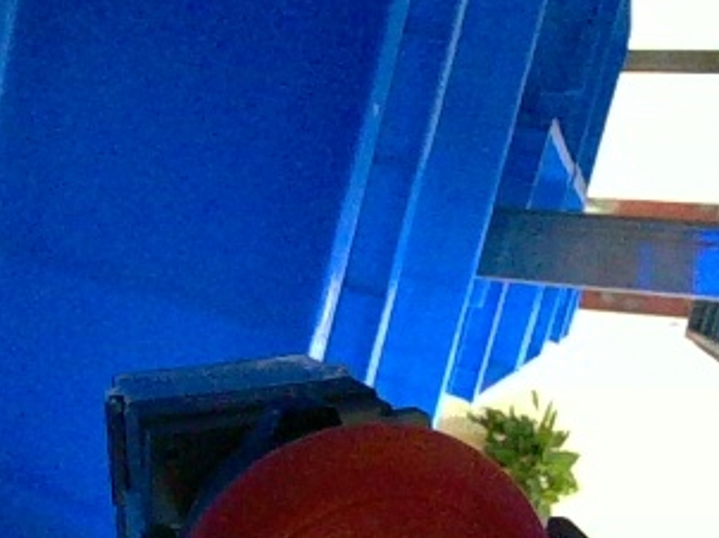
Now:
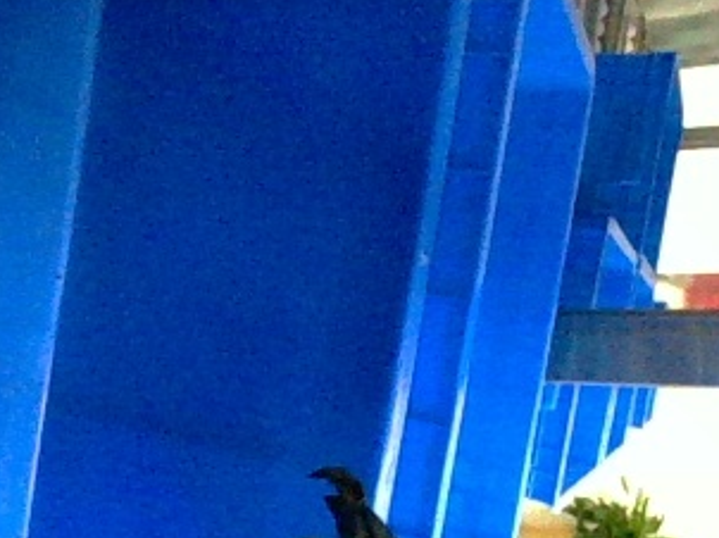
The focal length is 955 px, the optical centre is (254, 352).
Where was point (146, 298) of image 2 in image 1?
[84, 134]
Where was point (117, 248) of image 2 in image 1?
[56, 79]
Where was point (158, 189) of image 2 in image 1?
[103, 17]
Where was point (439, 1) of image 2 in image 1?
out of view
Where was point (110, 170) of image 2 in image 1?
out of view
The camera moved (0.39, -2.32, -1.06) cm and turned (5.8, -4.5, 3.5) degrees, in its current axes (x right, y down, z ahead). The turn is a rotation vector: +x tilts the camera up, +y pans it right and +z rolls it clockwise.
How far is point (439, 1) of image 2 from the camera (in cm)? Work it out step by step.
Match in image 1: out of view, so can't triangulate
Depth: about 37.7 cm
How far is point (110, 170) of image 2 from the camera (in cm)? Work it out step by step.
Match in image 1: out of view, so can't triangulate
Depth: about 42.6 cm
